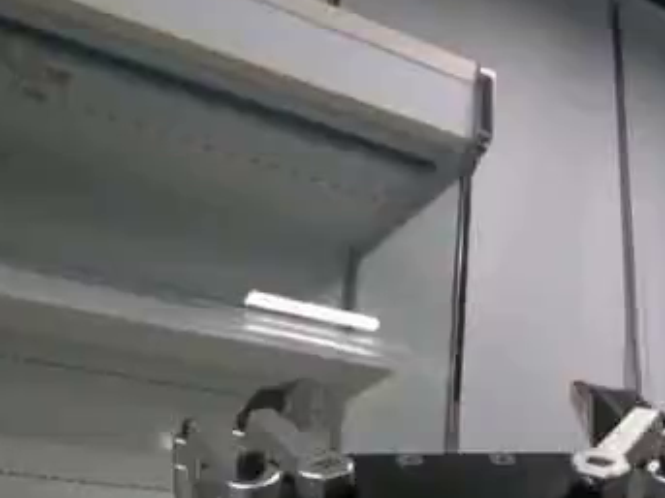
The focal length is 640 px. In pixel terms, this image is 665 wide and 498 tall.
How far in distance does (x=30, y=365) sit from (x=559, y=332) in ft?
4.745

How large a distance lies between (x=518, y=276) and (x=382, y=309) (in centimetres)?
81.7

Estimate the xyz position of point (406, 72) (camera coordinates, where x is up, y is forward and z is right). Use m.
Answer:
(0.306, 1.099, 0.130)

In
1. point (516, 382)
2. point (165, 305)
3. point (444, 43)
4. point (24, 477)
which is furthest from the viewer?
point (444, 43)

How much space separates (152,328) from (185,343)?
0.330ft

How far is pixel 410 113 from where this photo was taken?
1074mm

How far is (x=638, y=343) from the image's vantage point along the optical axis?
2.050 metres

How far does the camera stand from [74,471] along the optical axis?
48.51 inches

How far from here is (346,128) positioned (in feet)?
3.655

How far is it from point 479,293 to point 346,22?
103.7cm

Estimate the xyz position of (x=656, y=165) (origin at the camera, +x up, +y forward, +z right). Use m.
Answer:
(0.324, 2.353, 1.259)

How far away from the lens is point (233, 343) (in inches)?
43.47

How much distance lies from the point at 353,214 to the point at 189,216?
0.380 m

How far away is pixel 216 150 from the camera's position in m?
1.246

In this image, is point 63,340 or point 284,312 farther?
point 284,312

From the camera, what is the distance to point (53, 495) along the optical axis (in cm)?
120.7

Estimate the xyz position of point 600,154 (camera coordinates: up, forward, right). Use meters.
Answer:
(0.353, 2.272, 0.994)

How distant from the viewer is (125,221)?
1441 millimetres

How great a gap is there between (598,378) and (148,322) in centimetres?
147.7

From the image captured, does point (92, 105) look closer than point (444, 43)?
Yes

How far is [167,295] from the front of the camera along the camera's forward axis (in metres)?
1.058

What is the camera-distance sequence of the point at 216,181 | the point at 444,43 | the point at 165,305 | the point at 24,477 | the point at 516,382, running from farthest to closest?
the point at 444,43, the point at 516,382, the point at 216,181, the point at 24,477, the point at 165,305
